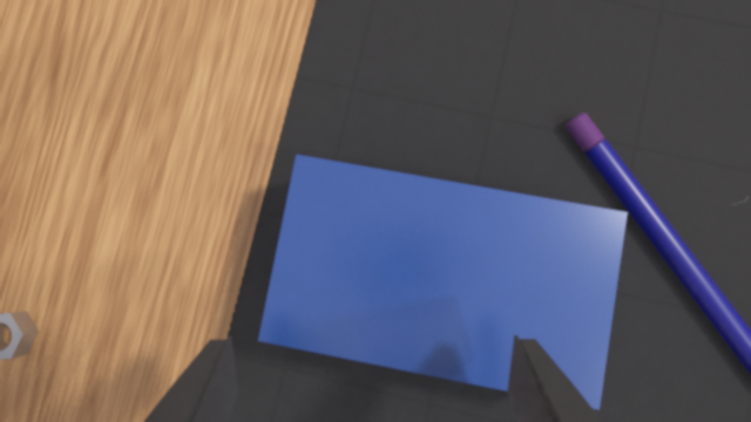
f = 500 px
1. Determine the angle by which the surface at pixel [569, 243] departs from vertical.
90 degrees
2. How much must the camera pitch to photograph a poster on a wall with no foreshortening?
84 degrees
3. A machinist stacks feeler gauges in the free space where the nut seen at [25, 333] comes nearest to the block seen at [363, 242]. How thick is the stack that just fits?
9.4 cm
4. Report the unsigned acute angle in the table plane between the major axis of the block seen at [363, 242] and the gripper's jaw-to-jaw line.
11 degrees
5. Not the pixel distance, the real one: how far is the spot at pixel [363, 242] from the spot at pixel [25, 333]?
13.2 cm
